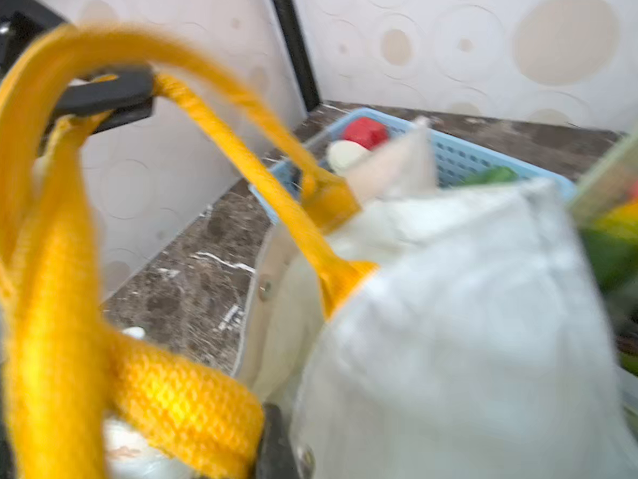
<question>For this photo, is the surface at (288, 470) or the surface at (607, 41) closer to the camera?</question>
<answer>The surface at (288, 470).</answer>
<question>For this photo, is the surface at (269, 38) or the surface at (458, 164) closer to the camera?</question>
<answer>The surface at (458, 164).</answer>
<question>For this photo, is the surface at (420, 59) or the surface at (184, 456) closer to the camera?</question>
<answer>The surface at (184, 456).</answer>
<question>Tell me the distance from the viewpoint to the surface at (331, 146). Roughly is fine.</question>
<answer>0.50 meters.</answer>
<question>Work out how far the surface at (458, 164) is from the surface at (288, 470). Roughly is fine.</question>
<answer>0.44 meters.</answer>
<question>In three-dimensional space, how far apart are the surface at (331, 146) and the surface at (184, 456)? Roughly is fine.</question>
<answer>0.46 meters.</answer>
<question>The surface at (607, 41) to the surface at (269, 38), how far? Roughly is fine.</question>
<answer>0.51 meters.</answer>
